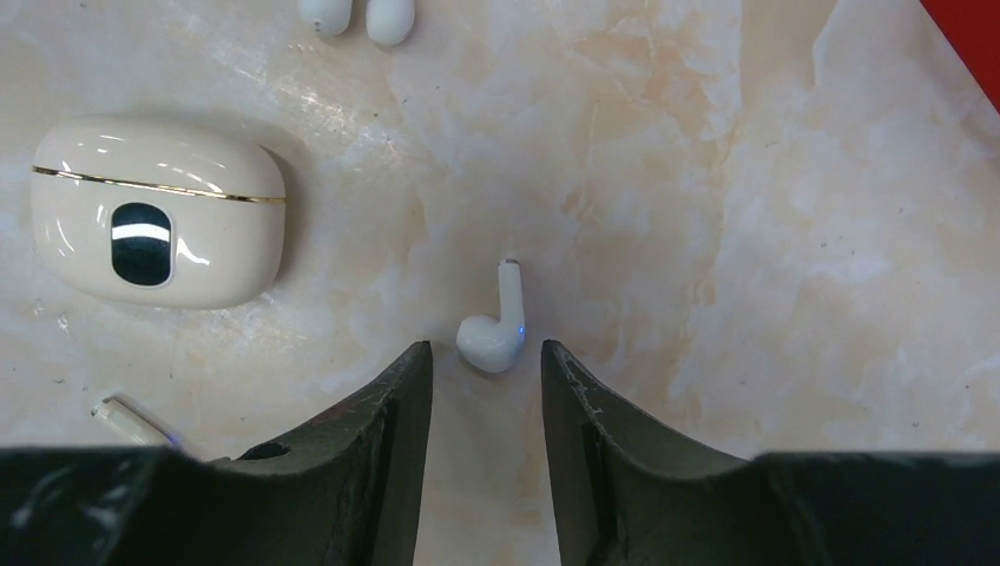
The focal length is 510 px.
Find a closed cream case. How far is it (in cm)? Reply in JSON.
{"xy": [157, 212], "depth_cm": 11.3}
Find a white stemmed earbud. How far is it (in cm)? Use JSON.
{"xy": [495, 330], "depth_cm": 14.5}
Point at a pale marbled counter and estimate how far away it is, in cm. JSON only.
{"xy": [731, 236], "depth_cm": 15.9}
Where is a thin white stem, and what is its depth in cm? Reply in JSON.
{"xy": [127, 419], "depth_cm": 13.9}
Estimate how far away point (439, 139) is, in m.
0.142
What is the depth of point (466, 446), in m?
0.160
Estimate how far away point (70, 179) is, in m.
0.110
